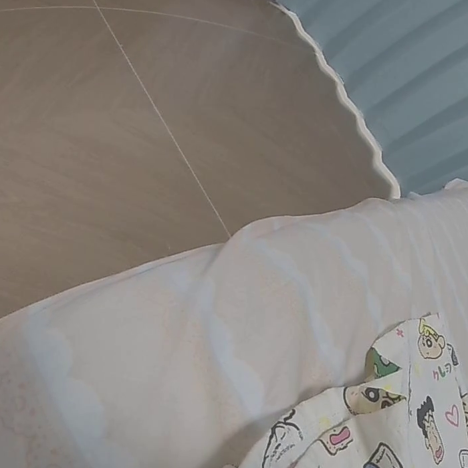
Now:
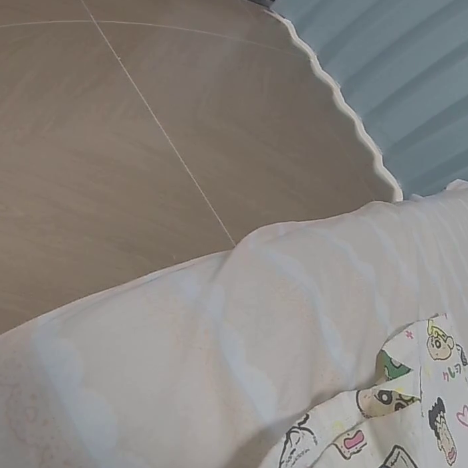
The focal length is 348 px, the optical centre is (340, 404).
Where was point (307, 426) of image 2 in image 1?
[293, 422]
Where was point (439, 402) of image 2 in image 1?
[428, 401]
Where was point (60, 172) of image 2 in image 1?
[57, 159]
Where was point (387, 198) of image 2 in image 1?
[384, 195]
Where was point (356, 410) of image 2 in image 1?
[342, 407]
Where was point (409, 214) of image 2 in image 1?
[405, 212]
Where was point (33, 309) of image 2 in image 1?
[25, 296]
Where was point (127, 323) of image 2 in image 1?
[117, 315]
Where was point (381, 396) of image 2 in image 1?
[368, 394]
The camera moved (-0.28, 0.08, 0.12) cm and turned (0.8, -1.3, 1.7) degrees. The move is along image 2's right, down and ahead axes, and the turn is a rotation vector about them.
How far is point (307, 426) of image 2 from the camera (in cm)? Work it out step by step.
Same point in image 1: (293, 422)
Lens distortion: small
With the camera's turn undone = (293, 422) rotated by (-0.8, 1.3, -1.7) degrees = (302, 428)
Shift in x = 302 - 307 = -5 px, too small to triangulate
Estimated depth ≈ 16.8 cm
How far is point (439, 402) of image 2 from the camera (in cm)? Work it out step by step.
Same point in image 1: (428, 401)
Lens distortion: small
With the camera's turn undone = (428, 401) rotated by (-0.8, 1.3, -1.7) degrees = (436, 403)
Shift in x = 436 - 439 = -3 px, too small to triangulate
Estimated depth ≈ 32.3 cm
